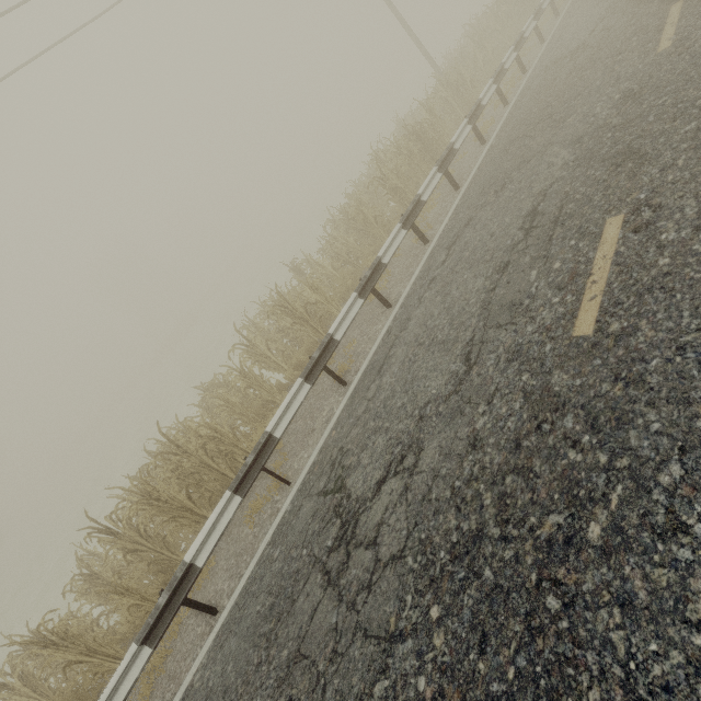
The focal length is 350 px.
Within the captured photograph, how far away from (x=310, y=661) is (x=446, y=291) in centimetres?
504

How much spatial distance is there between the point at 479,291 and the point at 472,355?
4.06 feet

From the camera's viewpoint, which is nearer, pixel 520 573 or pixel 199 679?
pixel 520 573

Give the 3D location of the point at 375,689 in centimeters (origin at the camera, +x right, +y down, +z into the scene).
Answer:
(19, 264, 273)

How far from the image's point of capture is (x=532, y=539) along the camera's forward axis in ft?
8.52

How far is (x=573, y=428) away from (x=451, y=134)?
42.3ft

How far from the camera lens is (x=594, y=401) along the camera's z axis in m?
2.91

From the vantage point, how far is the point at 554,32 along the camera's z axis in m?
11.2

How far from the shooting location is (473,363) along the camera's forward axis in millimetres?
4234

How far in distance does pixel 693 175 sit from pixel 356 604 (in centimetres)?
549

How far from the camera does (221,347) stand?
982 inches

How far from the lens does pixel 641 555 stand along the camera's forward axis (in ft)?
7.01

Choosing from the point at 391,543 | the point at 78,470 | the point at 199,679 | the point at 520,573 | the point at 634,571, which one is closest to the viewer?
the point at 634,571

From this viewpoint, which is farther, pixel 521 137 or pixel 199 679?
pixel 521 137

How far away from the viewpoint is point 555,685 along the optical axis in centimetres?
205

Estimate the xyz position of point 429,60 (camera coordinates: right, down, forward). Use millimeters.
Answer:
(4110, -14994, 18141)

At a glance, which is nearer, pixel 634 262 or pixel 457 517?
pixel 457 517

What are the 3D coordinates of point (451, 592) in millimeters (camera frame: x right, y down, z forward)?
(802, 1912, 2775)

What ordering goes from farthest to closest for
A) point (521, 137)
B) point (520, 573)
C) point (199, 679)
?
point (521, 137)
point (199, 679)
point (520, 573)

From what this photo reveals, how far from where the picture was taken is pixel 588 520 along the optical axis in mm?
2430
